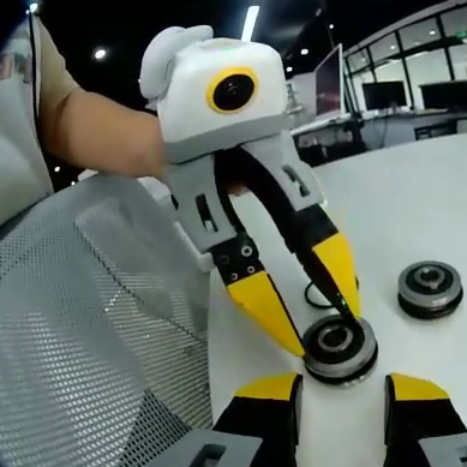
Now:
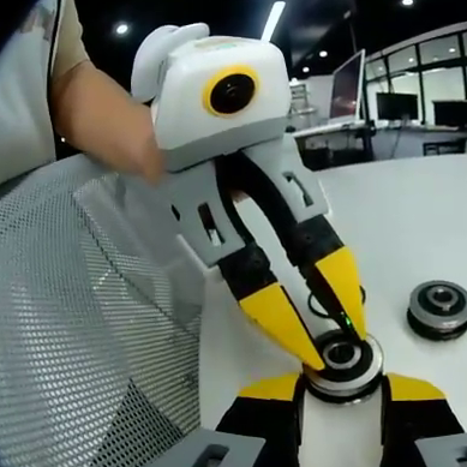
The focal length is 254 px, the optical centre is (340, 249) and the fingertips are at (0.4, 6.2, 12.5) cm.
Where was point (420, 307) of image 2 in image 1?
[408, 288]
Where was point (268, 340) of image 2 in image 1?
[257, 326]
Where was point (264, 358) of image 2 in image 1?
[267, 352]
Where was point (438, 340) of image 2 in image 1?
[429, 318]
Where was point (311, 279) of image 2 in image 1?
[308, 264]
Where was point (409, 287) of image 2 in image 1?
[399, 270]
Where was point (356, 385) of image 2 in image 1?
[350, 365]
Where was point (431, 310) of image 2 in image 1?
[419, 290]
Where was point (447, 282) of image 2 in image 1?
[435, 262]
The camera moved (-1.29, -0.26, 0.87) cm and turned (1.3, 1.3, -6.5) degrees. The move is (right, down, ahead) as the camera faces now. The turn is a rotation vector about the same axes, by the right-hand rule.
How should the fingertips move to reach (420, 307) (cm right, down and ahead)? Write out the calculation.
Same point in image 1: (408, 288)
Lens distortion: too large to triangulate
Estimated depth ≈ 14.6 cm
Right of the camera ≈ 4.9 cm
Down from the camera ≈ 3.6 cm
From the fingertips = (right, down, depth) − fingertips = (4.9, 3.6, 14.6) − (0.4, 6.2, 12.5) = (4.5, -2.6, 2.1) cm
Is that point where the fingertips would close? no
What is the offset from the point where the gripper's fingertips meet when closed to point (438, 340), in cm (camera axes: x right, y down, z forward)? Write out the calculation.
Same point in image 1: (429, 318)
Lens distortion: too large to triangulate
Estimated depth ≈ 13.9 cm
Right of the camera ≈ 6.0 cm
Down from the camera ≈ 5.5 cm
From the fingertips = (right, down, depth) − fingertips = (6.0, 5.5, 13.9) − (0.4, 6.2, 12.5) = (5.6, -0.7, 1.4) cm
Is that point where the fingertips would close? no
